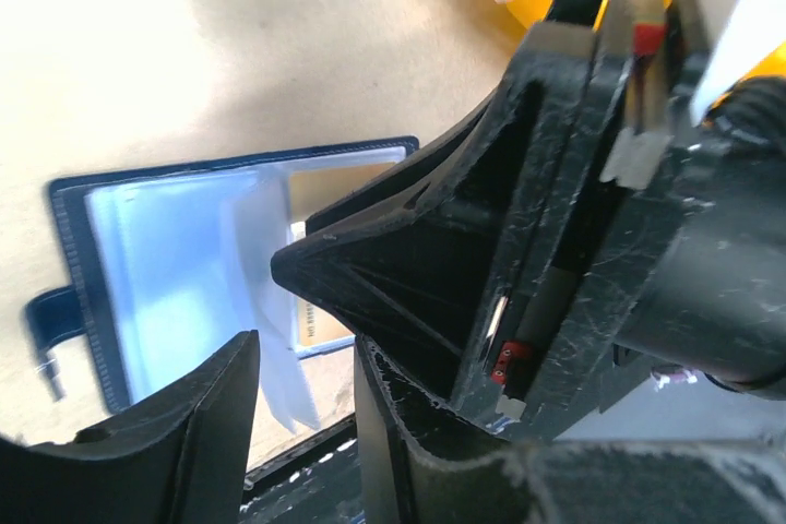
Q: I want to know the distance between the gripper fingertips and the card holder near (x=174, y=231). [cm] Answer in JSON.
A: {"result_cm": 7.7}
